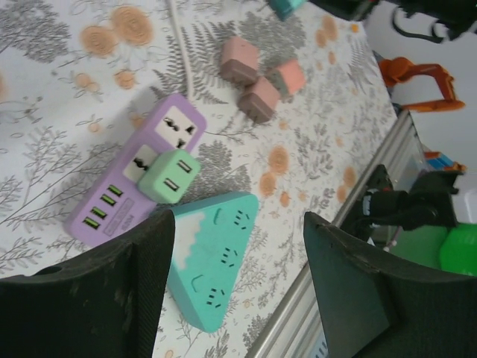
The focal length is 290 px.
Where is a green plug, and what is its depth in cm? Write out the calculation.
Position in the image: (168, 178)
Edge pixels: (152, 199), (187, 153)
Span in the image = sqrt((187 - 152)**2 + (199 - 153)**2) = 58 px
Actual span ~ 4.7 cm
Depth = focal length * actual span / span in the image = 290 * 4.7 / 58 = 23.5 cm
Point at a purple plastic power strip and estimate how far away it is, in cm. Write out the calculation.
Position in the image: (113, 206)
Edge pixels: (86, 243), (193, 107)
Span in the image = sqrt((193 - 86)**2 + (243 - 107)**2) = 173 px
Actual span ~ 15.7 cm
Depth = focal length * actual span / span in the image = 290 * 15.7 / 173 = 26.3 cm
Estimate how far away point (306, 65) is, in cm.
46.2
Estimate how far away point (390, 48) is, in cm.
64.4
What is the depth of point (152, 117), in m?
0.27
